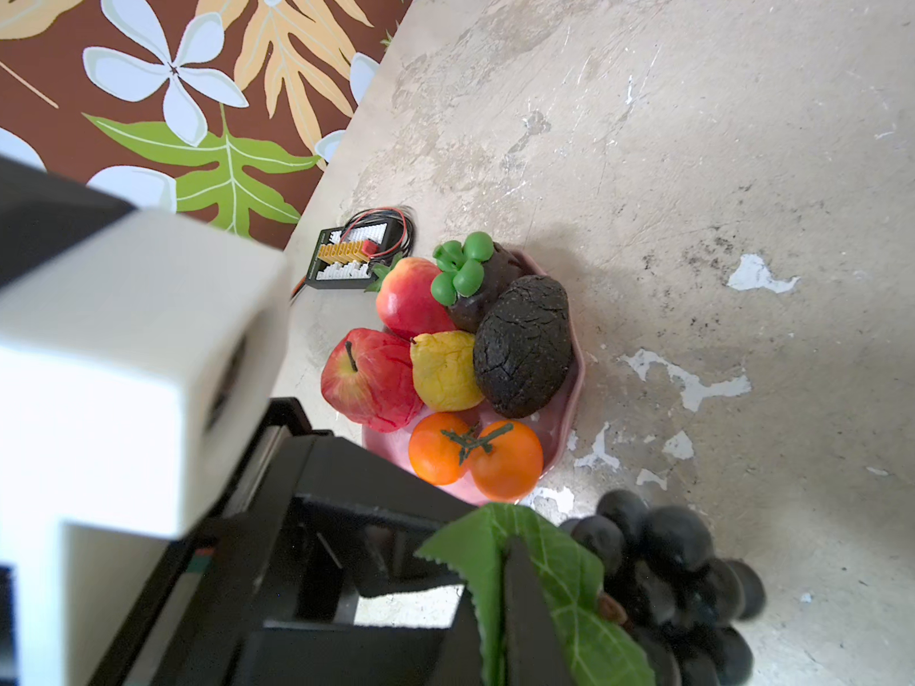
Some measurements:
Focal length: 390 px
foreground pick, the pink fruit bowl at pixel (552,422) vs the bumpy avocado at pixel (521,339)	bumpy avocado
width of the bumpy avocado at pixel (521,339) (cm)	6
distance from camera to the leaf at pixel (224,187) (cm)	53
